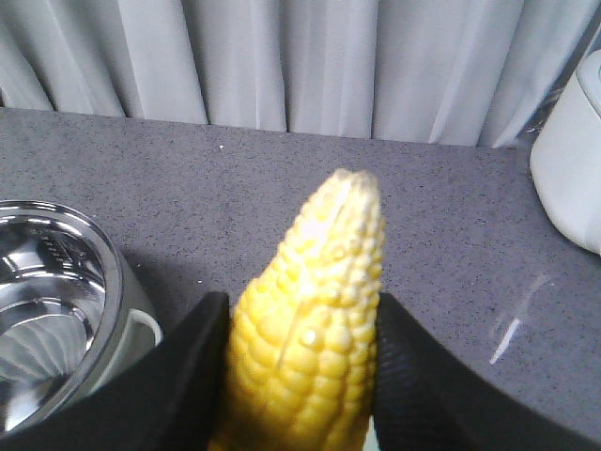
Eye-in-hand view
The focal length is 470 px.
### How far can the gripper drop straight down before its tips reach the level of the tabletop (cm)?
The tips are 35.1 cm up.

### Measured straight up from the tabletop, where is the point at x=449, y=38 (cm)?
It's 14.6 cm up.

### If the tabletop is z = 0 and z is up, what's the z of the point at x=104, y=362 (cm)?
It's 12.3 cm up.

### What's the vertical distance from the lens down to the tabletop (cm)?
The camera is at 46.1 cm.

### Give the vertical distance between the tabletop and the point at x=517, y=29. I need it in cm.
Its height is 16.7 cm.

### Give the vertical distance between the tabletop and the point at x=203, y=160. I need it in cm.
It's 0.0 cm up.

